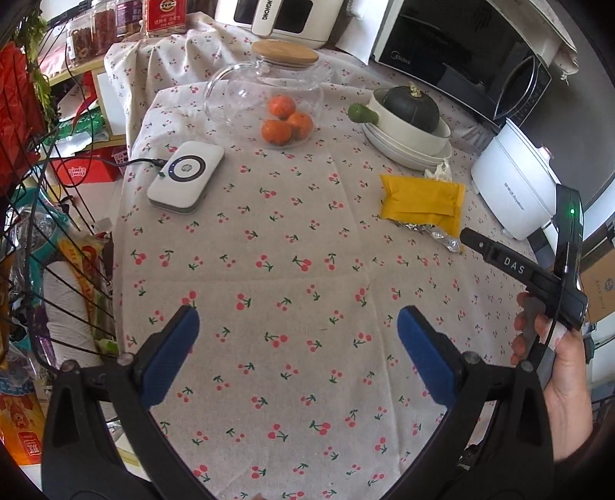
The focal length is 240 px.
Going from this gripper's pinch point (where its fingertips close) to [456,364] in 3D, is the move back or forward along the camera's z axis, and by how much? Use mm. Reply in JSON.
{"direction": "back", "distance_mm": 71}

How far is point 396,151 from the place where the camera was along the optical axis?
0.317 meters

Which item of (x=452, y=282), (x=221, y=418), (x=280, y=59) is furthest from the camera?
(x=452, y=282)

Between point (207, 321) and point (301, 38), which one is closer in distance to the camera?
point (207, 321)

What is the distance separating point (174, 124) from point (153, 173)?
0.095 meters

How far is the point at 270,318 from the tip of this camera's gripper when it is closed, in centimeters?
7.0

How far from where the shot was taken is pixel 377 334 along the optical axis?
0.202 metres

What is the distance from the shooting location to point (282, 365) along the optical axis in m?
0.172

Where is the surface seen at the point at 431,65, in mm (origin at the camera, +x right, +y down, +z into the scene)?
(240, -315, 283)

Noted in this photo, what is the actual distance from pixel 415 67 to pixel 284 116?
255 mm

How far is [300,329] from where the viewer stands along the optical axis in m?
0.191

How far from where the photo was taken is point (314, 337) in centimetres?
18.9

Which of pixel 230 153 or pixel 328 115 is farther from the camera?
pixel 328 115

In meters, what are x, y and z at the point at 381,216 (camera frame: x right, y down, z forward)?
(0.102, -0.031, 0.277)

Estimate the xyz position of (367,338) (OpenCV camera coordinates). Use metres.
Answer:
(0.064, 0.089, 0.198)

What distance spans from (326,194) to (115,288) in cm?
24.7

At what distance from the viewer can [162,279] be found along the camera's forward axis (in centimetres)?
18.0

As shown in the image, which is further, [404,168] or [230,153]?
[404,168]

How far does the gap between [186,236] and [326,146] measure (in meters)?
0.226

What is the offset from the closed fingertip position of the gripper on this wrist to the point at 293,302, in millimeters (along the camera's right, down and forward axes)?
(-3, 18, 70)

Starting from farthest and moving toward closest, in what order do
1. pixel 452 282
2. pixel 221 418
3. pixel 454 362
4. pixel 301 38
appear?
pixel 301 38 > pixel 452 282 > pixel 221 418 > pixel 454 362

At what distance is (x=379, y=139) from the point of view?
0.325 metres

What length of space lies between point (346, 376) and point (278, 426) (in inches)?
2.84

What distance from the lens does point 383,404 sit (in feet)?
0.552

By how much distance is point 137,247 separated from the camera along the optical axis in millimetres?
186

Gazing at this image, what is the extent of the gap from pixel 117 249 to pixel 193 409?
163 mm

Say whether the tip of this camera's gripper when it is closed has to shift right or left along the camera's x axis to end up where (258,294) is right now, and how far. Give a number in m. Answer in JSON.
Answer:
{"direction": "left", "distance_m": 0.033}
